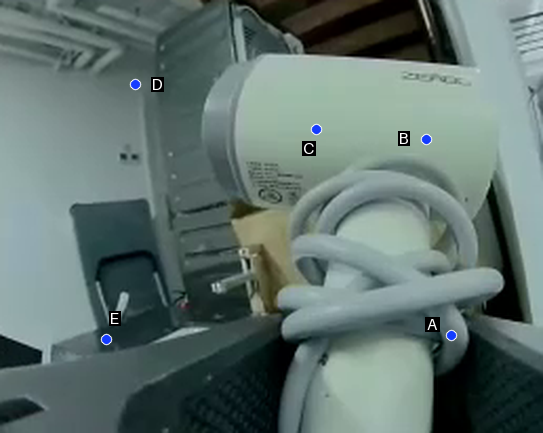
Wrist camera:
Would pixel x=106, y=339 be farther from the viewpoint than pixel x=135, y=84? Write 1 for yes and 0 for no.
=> 0
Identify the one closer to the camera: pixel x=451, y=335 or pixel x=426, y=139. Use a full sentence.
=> Depth-wise, of pixel x=451, y=335 and pixel x=426, y=139, the nearer is pixel x=451, y=335.
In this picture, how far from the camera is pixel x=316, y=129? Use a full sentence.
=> The distance from the camera to pixel x=316, y=129 is 4.2 inches.
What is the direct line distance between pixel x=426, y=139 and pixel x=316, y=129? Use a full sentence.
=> distance from pixel x=426, y=139 to pixel x=316, y=129 is roughly 1.5 inches
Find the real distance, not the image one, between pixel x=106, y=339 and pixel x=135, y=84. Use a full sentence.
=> The estimated distance from pixel x=135, y=84 to pixel x=106, y=339 is 106.1 inches.
